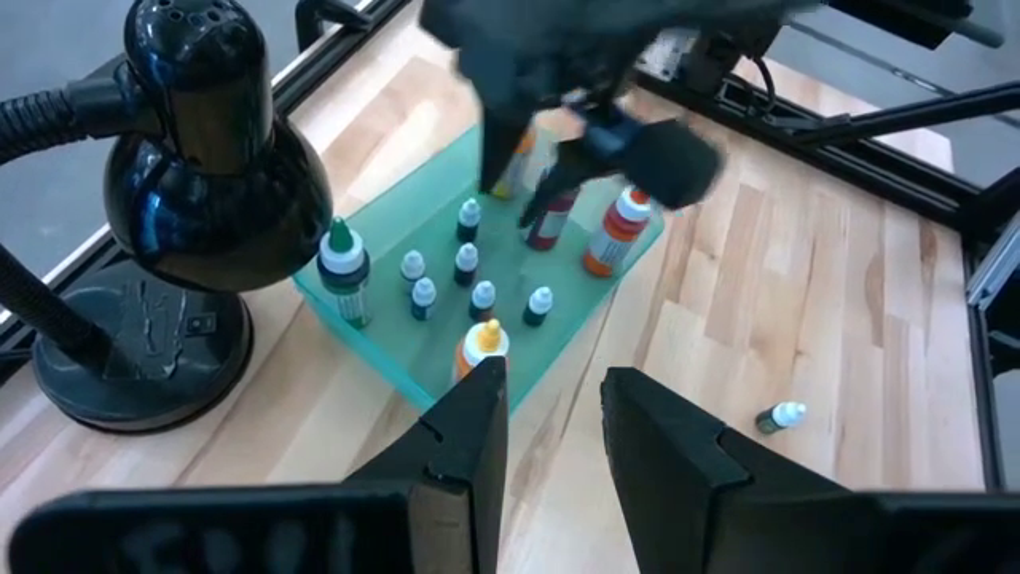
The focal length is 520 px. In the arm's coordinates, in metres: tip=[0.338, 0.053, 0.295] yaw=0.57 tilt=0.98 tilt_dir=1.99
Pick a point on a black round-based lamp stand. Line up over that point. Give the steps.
Black round-based lamp stand: at (190, 144)
Where the gripper would land: (441, 564)
Offset right in the picture ≈ -0.151 m
Offset up in the picture ≈ 0.154 m
Picture right, in the arm's axes = (cos(yaw), sin(yaw)) = (cos(0.57), sin(0.57)) = (0.842, 0.540)
Picture up, in the arm's axes = (-sin(yaw), cos(yaw)) = (-0.540, 0.842)
Move = offset right × picture right + offset up × picture up = -0.151 × (0.842, 0.540) + 0.154 × (-0.540, 0.842) = (-0.210, 0.048) m
New position = tip + move = (0.338, 0.053) + (-0.210, 0.048) = (0.128, 0.101) m
Distance to move = √((-0.210)² + 0.048²) = 0.215 m
Lined up already (within 0.02 m)? 0.215 ≥ 0.02, so no
